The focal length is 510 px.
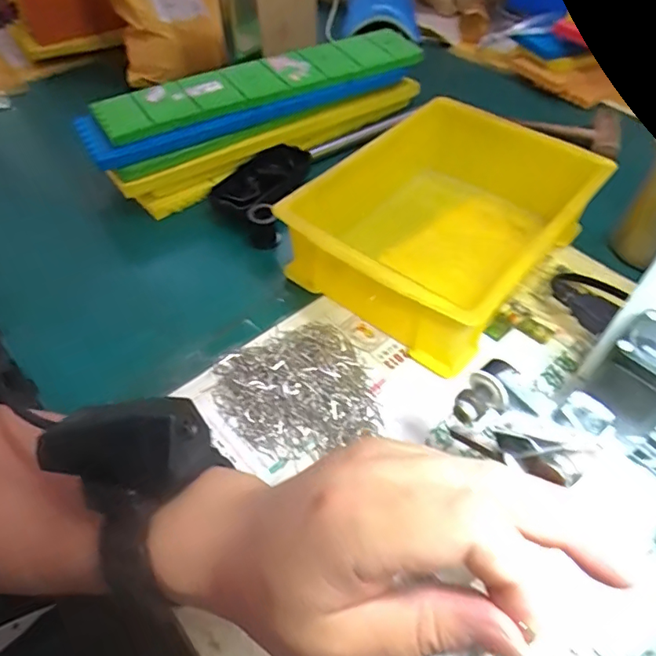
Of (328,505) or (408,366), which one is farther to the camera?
(408,366)

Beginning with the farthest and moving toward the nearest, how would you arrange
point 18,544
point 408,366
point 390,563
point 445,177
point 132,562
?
point 445,177 > point 408,366 > point 18,544 > point 132,562 > point 390,563

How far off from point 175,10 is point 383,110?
0.925 ft

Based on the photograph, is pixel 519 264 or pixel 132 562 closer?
pixel 132 562

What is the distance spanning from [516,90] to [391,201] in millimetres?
322

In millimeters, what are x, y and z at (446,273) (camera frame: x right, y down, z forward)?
(106, -49, 454)

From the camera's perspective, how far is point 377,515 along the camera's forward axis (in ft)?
0.519

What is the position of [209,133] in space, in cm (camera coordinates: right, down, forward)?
(-11.1, -18.4, 47.7)

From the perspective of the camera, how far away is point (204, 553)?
20.4 cm

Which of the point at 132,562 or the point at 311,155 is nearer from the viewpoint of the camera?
the point at 132,562

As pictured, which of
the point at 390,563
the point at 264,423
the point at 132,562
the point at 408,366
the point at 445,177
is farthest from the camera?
the point at 445,177

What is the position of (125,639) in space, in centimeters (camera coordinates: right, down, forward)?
(-17.3, 26.6, 43.3)

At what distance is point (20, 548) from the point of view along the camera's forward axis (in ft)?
0.821

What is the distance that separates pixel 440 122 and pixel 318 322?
225 millimetres

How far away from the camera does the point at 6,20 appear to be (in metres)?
0.726

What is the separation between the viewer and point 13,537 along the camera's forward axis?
0.252 metres

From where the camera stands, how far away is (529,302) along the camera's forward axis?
1.395 feet

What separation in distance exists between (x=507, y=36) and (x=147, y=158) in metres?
0.512

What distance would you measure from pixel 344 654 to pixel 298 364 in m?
0.219

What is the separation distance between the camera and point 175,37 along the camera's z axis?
1.924ft

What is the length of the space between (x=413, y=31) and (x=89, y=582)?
776 millimetres

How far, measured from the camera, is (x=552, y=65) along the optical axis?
2.141ft

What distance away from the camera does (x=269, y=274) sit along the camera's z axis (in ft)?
1.614
